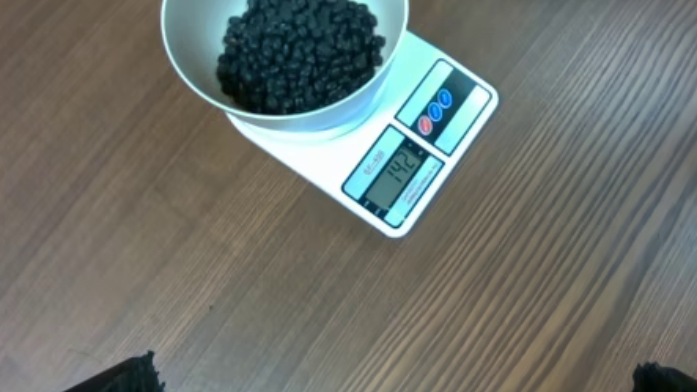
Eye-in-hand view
**quick q: the spot at x=313, y=99 under 70 centimeters from the cam?**
Yes

**quick q: the spot at x=266, y=262 under 20 centimeters from the cam?**
No

**quick q: the spot at x=446, y=125 under 60 centimeters from the cam?**
Yes

**quick q: the spot at x=167, y=386 under 20 centimeters from the cam?**
No

**quick q: the spot at x=518, y=207 under 30 centimeters from the cam?**
No

**quick q: the spot at x=115, y=263 under 90 centimeters from the cam?**
Yes

**Please report the distance between the lens and the spot at x=600, y=210. I need it in cm. Round it.**
40

**How far is it from the spot at x=600, y=210 over to the spot at x=313, y=99, in cm? Round it.**
25

